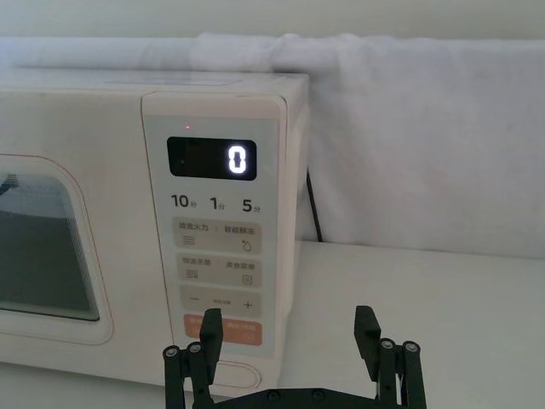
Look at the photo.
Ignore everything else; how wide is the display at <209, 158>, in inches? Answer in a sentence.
The span of the display at <209, 158> from edge to edge is 0.9 inches.

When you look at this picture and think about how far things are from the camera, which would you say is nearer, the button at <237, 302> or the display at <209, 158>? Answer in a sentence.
Of the button at <237, 302> and the display at <209, 158>, nearest the camera position is the display.

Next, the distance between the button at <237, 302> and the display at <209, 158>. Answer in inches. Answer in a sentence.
The display at <209, 158> lies at a distance from the button at <237, 302> of about 4.0 inches.

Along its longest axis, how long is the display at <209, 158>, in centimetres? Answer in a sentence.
Measured along its longest side, the display at <209, 158> is about 5.2 centimetres.

